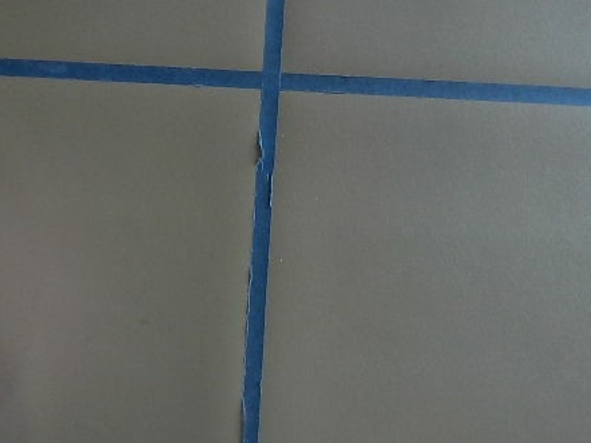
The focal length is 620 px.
- At what distance from the camera does the surface at (4,164) appear?
(A) 67.9cm (B) 35.0cm
- B
- How long would a straight line from the surface at (4,164) to the surface at (396,240) be?
(A) 35.7cm (B) 22.5cm
- B
- please estimate depth for the surface at (411,402)
(A) 35.0cm (B) 20.6cm
- A
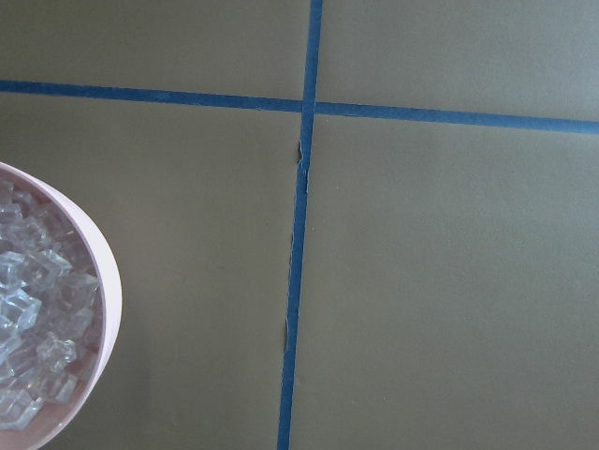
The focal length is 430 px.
- At what distance from the camera does the surface at (102,277) appear?
(A) 27.2cm (B) 185.0cm (C) 97.6cm (D) 51.5cm
- A
- How long would a straight line from the surface at (576,38) to the surface at (305,328) be?
(A) 20.0cm (B) 33.3cm (C) 92.1cm (D) 55.4cm
- B
- please estimate depth for the surface at (447,248)
(A) 52.7cm (B) 25.4cm (C) 36.6cm (D) 76.0cm
- C
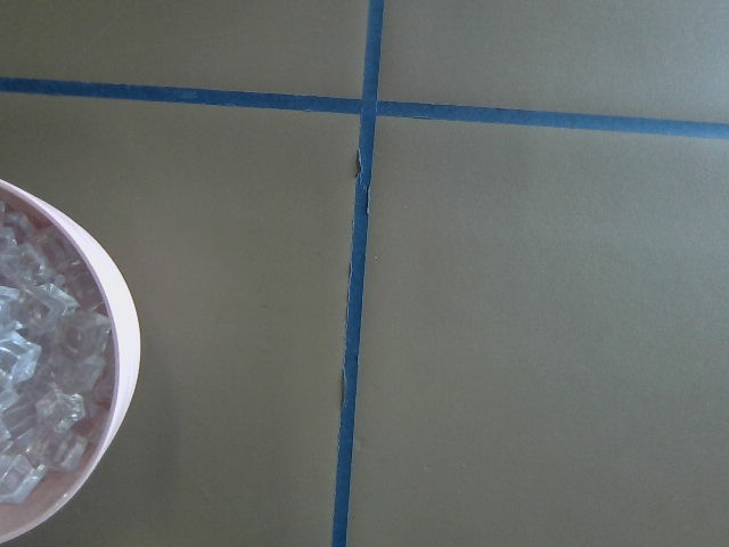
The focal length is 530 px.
- At what distance from the camera does the surface at (269,516) appear?
(A) 9.8cm (B) 36.9cm (C) 19.0cm (D) 71.8cm
- B
- How long would a straight line from the surface at (623,475) to the surface at (398,27) be?
(A) 21.3cm (B) 34.6cm
- B
- please estimate depth for the surface at (482,402)
(A) 36.6cm (B) 56.6cm (C) 87.7cm
- A
